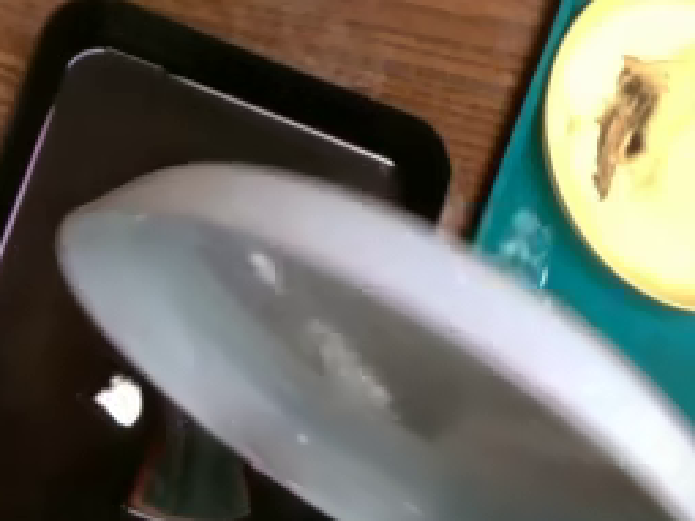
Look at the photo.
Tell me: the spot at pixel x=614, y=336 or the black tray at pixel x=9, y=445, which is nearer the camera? the black tray at pixel x=9, y=445
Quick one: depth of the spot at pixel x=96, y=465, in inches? 15.0 inches
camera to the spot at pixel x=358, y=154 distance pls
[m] 0.428 metres
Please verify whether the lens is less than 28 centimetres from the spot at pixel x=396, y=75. no
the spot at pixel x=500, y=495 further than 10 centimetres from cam yes
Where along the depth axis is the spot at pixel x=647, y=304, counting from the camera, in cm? 46.7 centimetres
